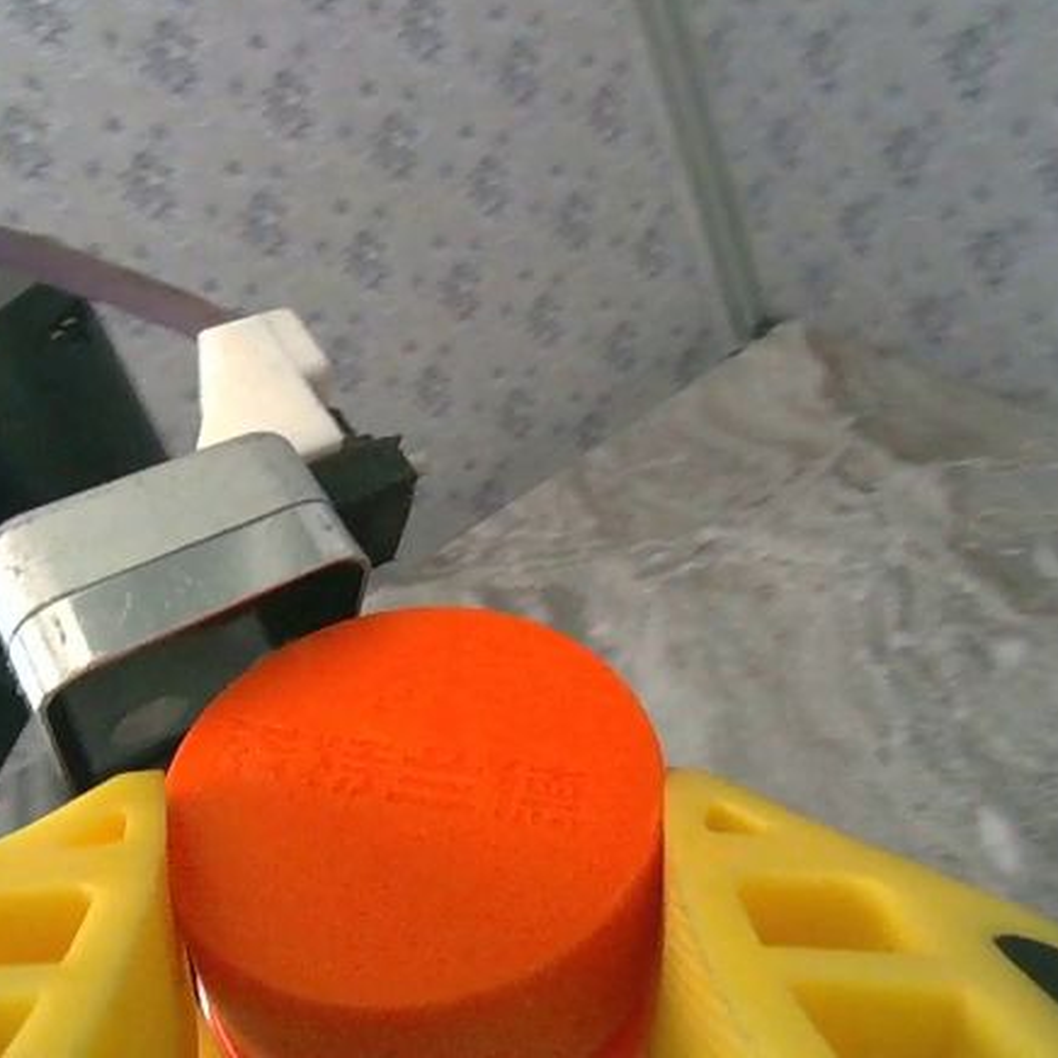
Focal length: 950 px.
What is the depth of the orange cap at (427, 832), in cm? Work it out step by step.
Physical span ≈ 4.3 cm
Edges: (168, 832), (661, 832)
Apparent span = 661 - 168 = 493 px
Distance = focal length * physical span / apparent span = 950 * 4.3 / 493 = 8.3 cm
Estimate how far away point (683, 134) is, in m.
0.793
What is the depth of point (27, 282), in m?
0.188
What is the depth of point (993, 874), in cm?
42.5
